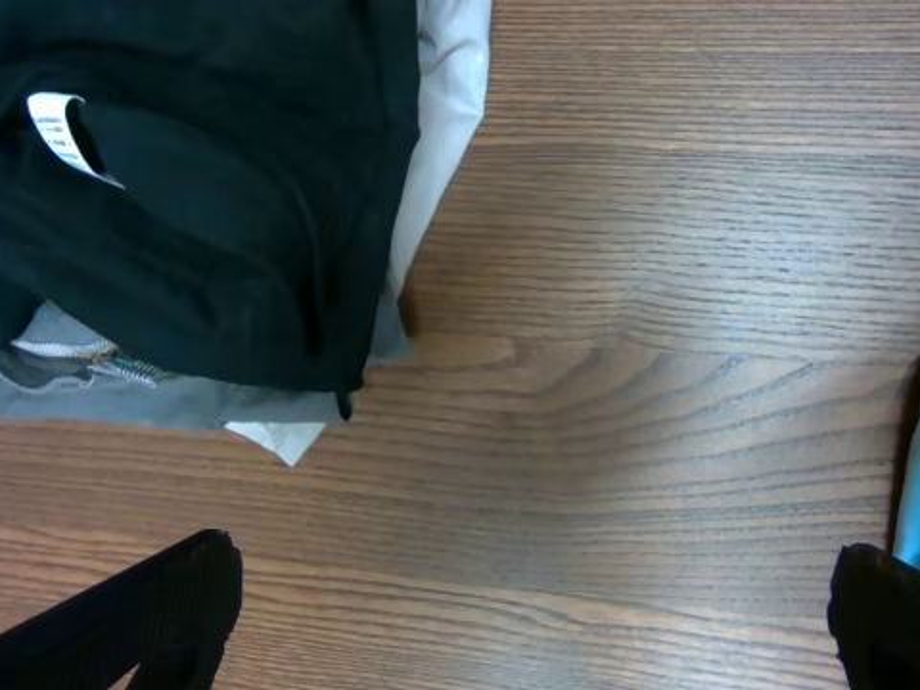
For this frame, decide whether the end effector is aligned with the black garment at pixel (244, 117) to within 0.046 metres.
No.
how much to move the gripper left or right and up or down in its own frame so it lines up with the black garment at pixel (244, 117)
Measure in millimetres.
Left 89 millimetres and up 52 millimetres.
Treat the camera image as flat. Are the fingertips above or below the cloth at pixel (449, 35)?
Below.
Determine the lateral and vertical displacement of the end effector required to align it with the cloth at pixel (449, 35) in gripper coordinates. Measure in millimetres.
Left 37 millimetres and up 75 millimetres.
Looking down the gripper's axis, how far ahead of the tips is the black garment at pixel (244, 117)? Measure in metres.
0.13 metres.
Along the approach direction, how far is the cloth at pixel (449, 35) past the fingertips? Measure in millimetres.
217 millimetres.
